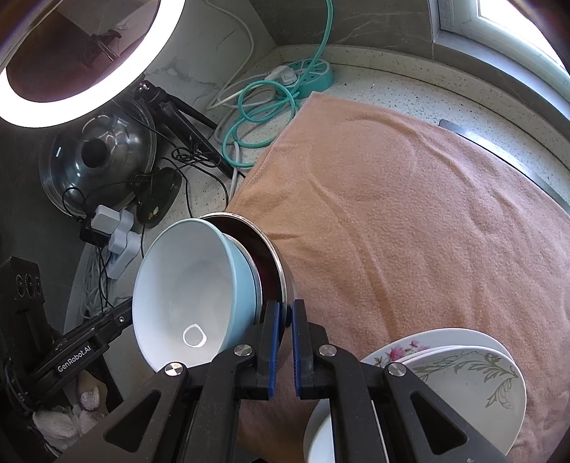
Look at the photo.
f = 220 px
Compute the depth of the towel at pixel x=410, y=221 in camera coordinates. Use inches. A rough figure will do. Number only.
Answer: 7
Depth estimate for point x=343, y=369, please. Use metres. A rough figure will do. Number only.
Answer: 0.06
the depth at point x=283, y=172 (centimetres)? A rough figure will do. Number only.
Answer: 25
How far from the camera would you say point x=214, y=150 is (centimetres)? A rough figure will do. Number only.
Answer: 31
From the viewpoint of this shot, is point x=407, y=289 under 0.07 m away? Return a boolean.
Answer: false
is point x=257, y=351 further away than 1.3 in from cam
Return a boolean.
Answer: true
